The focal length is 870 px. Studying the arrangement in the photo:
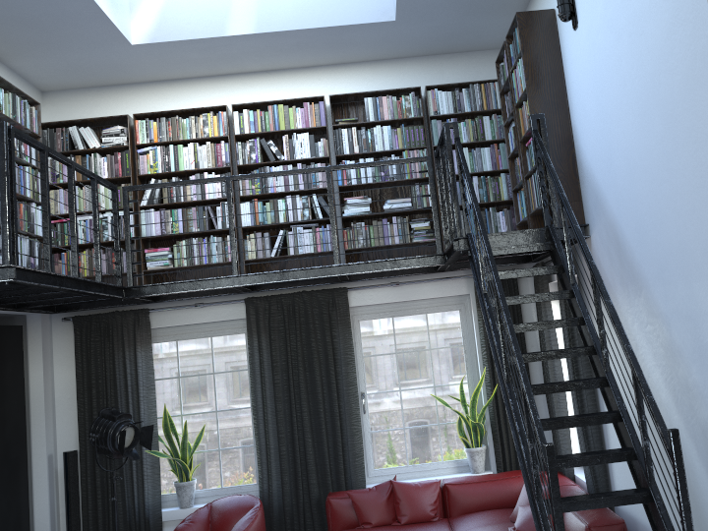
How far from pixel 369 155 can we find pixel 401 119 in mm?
454

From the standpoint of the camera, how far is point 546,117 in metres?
6.17

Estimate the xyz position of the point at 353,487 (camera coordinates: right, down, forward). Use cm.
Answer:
(0, 194, 786)

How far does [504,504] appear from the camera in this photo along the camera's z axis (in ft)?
24.6

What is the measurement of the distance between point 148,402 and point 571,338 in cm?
382

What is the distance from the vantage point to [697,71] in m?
3.76

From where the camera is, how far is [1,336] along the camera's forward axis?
738 centimetres

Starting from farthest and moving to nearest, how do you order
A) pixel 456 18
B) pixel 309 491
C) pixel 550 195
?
pixel 309 491
pixel 456 18
pixel 550 195

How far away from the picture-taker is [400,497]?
24.1ft

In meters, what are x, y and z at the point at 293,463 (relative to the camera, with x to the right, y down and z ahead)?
(-0.53, 1.74, 7.94)

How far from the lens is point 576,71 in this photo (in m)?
5.84

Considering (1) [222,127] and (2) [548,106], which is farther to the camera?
(1) [222,127]

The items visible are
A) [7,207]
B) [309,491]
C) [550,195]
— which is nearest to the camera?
[7,207]

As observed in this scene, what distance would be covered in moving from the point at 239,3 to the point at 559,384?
4.31 meters

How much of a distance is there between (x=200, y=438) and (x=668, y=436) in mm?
5079

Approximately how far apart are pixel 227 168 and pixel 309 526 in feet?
10.7

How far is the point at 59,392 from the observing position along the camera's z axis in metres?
8.13

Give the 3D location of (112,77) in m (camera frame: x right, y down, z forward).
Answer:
(-2.23, -1.75, 8.10)

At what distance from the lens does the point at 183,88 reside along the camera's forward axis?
8.33 meters

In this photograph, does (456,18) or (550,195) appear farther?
(456,18)

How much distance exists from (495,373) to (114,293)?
3347mm

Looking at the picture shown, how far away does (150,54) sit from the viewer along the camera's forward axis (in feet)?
24.9

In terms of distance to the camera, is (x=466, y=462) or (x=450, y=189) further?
(x=466, y=462)
